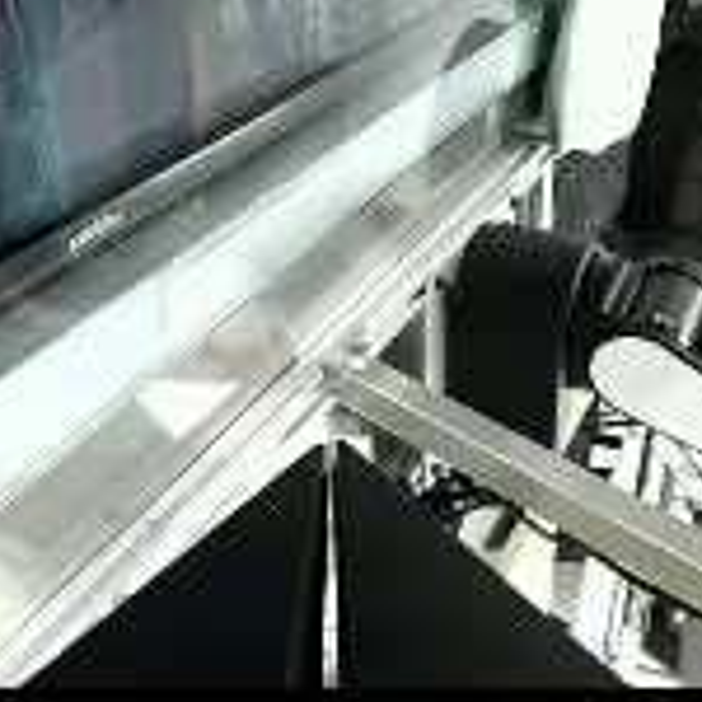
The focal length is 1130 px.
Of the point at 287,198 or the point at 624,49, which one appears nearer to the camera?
the point at 287,198

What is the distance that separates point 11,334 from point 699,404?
404mm

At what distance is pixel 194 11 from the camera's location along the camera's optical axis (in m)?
0.383

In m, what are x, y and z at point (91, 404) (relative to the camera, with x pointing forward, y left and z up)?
(0.382, 0.089, -0.018)

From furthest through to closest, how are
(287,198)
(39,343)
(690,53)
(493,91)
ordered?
(690,53), (493,91), (287,198), (39,343)

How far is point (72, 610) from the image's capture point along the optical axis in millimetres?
391

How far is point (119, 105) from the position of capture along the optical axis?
0.358m

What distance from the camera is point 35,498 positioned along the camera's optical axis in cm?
36.7

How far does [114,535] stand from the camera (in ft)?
1.363

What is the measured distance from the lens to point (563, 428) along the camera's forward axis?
0.680 meters

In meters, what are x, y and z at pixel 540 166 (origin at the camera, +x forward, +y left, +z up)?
(0.792, -0.134, 0.131)

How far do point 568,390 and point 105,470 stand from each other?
33.8 cm

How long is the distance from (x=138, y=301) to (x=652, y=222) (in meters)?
1.373

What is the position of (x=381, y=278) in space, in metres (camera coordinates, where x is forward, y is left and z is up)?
(0.595, -0.016, 0.039)

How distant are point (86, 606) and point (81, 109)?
6.80 inches

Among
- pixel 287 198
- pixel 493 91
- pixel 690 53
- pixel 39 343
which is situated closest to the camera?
pixel 39 343

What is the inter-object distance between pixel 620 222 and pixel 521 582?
896 millimetres

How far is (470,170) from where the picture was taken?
70.3 cm

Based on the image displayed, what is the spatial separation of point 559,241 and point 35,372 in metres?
0.383

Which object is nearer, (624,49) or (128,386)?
(128,386)

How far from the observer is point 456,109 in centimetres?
65.0

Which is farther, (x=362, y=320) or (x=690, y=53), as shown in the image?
(x=690, y=53)

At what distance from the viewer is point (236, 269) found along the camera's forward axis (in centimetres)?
45.3
